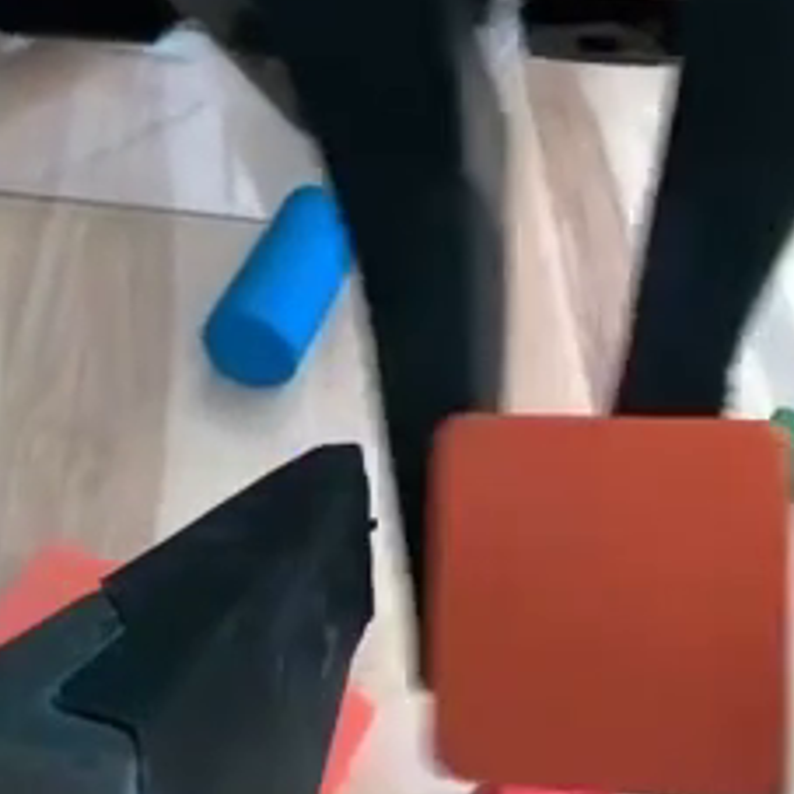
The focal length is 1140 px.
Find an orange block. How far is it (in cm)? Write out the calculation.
Location: (610, 610)
Opposite edges: (612, 421), (612, 792)
Apparent size = 792 - 421 = 371 px
Real size: about 2.9 cm
Distance from the camera = focal length * real size / apparent size = 1140 * 2.9 / 371 = 8.9 cm
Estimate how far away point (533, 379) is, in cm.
36.6
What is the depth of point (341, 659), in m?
0.096
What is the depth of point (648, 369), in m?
0.111
